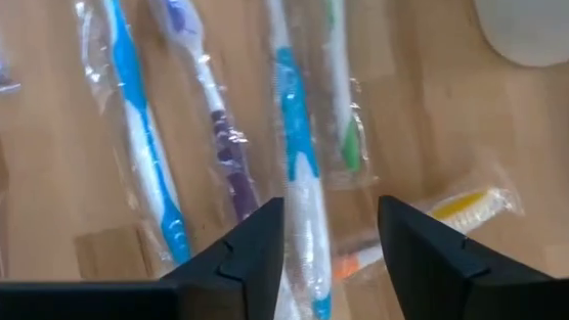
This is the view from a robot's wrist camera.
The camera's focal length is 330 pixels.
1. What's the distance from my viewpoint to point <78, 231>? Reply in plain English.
Relative to the camera, point <78, 231> sits at a depth of 17.6 centimetres.
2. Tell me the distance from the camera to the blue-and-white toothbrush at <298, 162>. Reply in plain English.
The blue-and-white toothbrush at <298, 162> is at a depth of 14.3 centimetres.
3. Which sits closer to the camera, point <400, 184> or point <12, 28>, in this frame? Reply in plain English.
Between point <400, 184> and point <12, 28>, the lens is nearest to point <400, 184>.
